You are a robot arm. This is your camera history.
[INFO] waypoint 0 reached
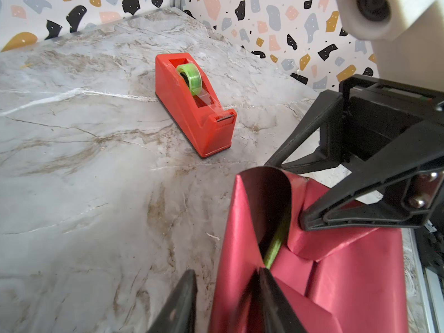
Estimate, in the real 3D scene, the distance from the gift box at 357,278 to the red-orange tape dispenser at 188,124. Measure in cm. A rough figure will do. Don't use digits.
Twenty-five centimetres.
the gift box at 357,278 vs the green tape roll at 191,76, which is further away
The green tape roll.
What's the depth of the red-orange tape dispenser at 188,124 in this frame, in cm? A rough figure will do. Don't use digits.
Twenty-eight centimetres.
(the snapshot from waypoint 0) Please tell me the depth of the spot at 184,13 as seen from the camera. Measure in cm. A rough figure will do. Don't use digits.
Fifty-six centimetres.
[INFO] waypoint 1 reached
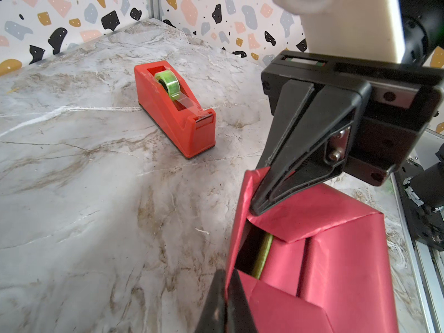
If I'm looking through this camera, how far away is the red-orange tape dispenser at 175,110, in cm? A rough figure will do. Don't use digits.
Twenty-eight centimetres.
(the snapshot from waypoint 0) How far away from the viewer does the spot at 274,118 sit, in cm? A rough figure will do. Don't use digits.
Forty centimetres.
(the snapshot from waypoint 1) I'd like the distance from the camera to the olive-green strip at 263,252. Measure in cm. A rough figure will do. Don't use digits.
Ten centimetres.
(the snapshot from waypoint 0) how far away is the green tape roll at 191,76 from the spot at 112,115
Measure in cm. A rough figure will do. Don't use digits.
Thirteen centimetres.
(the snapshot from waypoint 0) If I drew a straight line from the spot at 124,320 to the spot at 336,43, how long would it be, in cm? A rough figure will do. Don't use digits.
Sixty-eight centimetres.
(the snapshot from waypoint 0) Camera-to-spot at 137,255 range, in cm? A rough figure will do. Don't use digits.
Twenty centimetres.
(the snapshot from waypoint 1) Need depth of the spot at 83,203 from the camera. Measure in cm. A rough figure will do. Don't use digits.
Twenty-three centimetres.
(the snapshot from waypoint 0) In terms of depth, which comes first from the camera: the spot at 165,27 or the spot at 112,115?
The spot at 112,115.
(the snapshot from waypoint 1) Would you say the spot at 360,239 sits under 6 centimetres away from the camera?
No.
